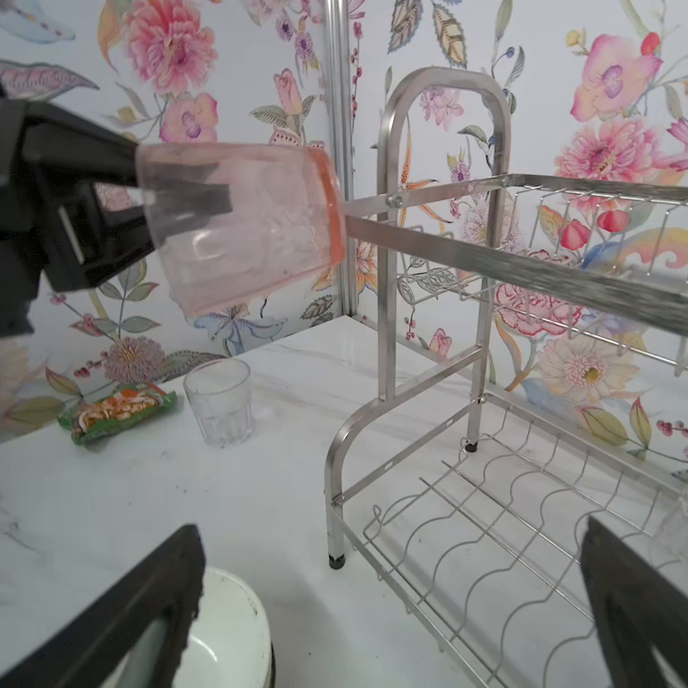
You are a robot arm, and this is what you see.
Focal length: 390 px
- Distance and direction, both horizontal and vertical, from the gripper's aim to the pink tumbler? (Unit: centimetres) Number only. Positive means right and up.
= (-5.9, 4.8)
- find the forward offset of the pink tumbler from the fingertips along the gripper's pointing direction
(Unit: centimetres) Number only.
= 10.4
